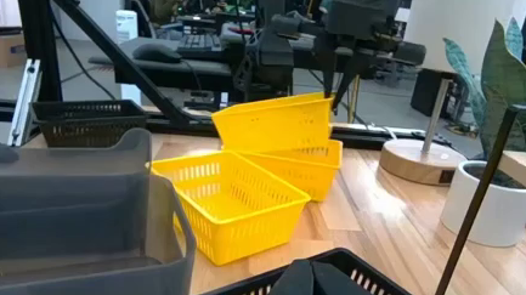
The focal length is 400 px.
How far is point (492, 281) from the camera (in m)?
0.409
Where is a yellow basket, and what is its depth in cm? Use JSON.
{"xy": [235, 204], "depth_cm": 49.1}
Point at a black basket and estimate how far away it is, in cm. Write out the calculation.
Pixel: (86, 124)
Opposite edges: (37, 124), (146, 124)
Apparent span = 146 - 37 = 109 px
Actual span ≈ 17.2 cm
Depth = focal length * actual span / apparent span = 400 * 17.2 / 109 = 63.1 cm
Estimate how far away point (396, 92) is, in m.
3.711
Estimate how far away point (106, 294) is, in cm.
24.2
